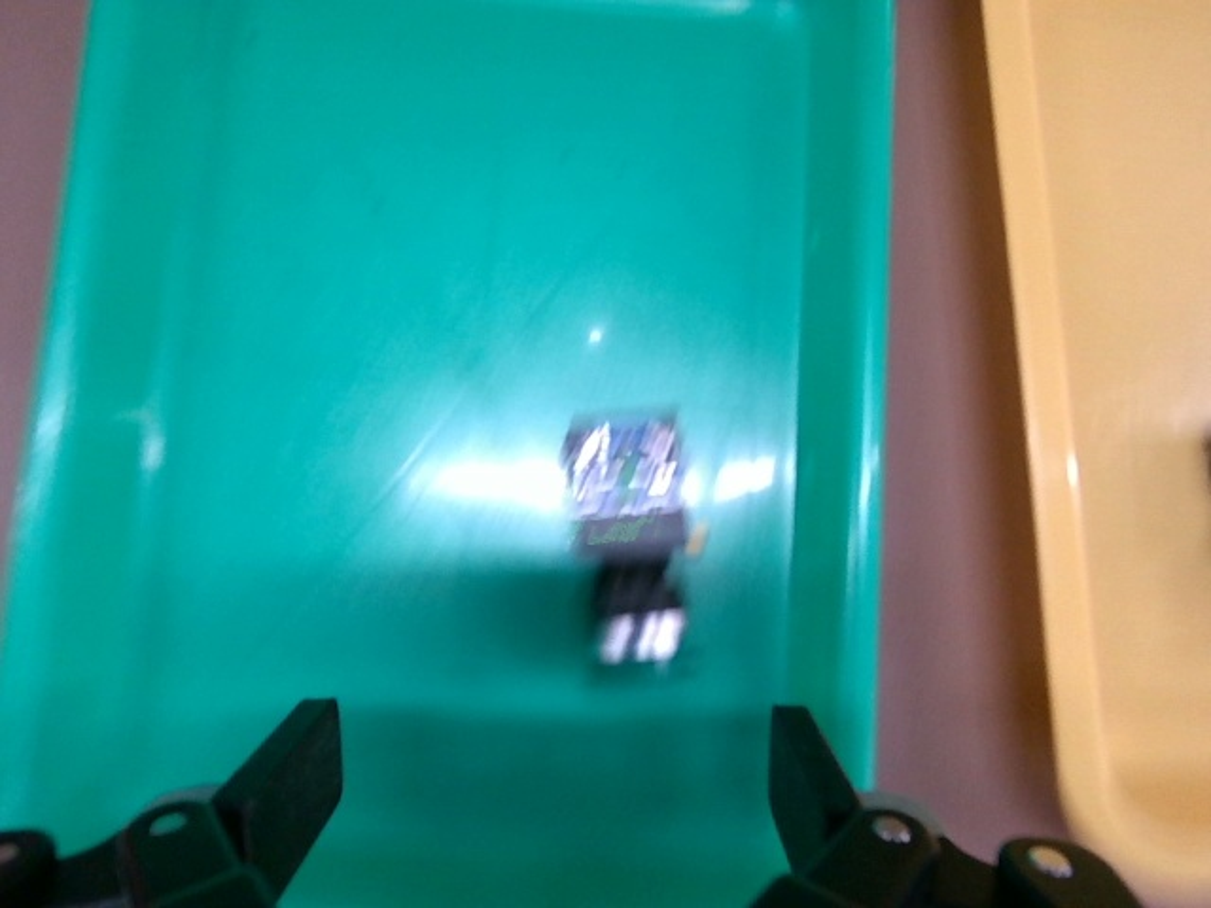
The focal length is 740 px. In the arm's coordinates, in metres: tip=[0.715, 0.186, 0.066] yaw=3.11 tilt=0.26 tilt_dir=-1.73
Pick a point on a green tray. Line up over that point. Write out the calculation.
Green tray: pixel (381, 241)
Spot straight below the gripper: (567, 675)
Offset right in the picture ≈ -0.063 m
Offset up in the picture ≈ 0.144 m
Picture right, in the arm's axes = (cos(yaw), sin(yaw)) = (cos(3.11), sin(3.11)) = (-1.000, 0.032)
Picture up, in the arm's axes = (-sin(yaw), cos(yaw)) = (-0.032, -1.000)
Move = offset right * picture right + offset up * picture up = -0.063 * (-1.000, 0.032) + 0.144 * (-0.032, -1.000) = (0.058, -0.146) m
Target = tip + move = (0.715, 0.186) + (0.058, -0.146) = (0.773, 0.040) m
Length of the move = sqrt(0.058^2 + (-0.146)^2) = 0.157 m
Lined up already (within 0.02 m)? 0.157 >= 0.02, so no
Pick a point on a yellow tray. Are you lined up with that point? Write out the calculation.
Yellow tray: pixel (1100, 80)
Spot straight below the gripper: (567, 675)
Offset right in the picture ≈ 0.194 m
Offset up in the picture ≈ 0.205 m
Picture right, in the arm's axes = (cos(yaw), sin(yaw)) = (cos(3.11), sin(3.11)) = (-1.000, 0.032)
Picture up, in the arm's axes = (-sin(yaw), cos(yaw)) = (-0.032, -1.000)
Move = offset right * picture right + offset up * picture up = 0.194 * (-1.000, 0.032) + 0.205 * (-0.032, -1.000) = (-0.201, -0.199) m
Target = tip + move = (0.715, 0.186) + (-0.201, -0.199) = (0.514, -0.013) m
Length of the move = sqrt((-0.201)^2 + (-0.199)^2) = 0.283 m
Lined up (within 0.02 m)? 0.283 >= 0.02, so no
